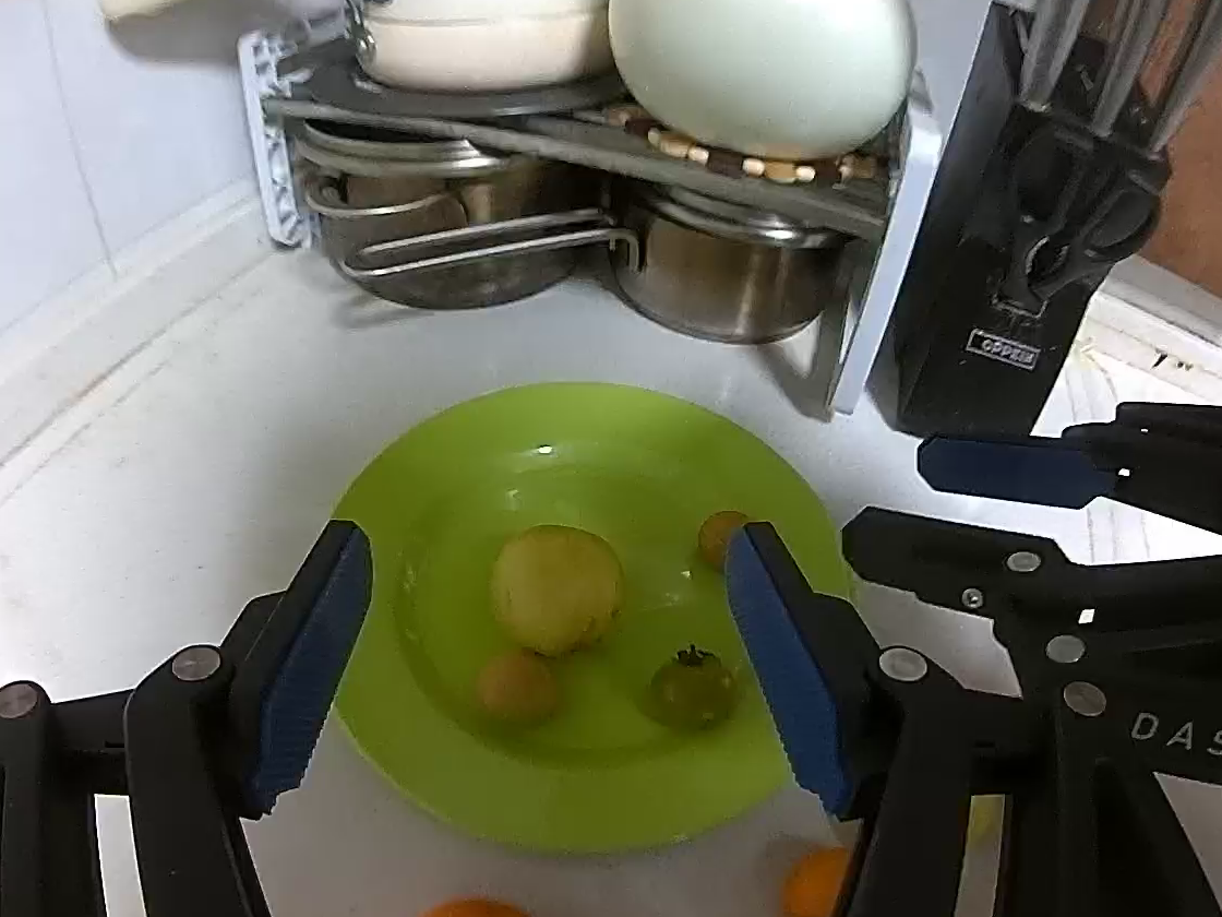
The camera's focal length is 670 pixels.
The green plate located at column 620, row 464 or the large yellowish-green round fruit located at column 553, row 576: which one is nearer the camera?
the large yellowish-green round fruit
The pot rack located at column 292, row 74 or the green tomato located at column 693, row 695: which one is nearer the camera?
the green tomato
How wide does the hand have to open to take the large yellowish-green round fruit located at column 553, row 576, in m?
0.046 m
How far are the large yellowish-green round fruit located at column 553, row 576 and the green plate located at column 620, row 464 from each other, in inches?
4.0 in
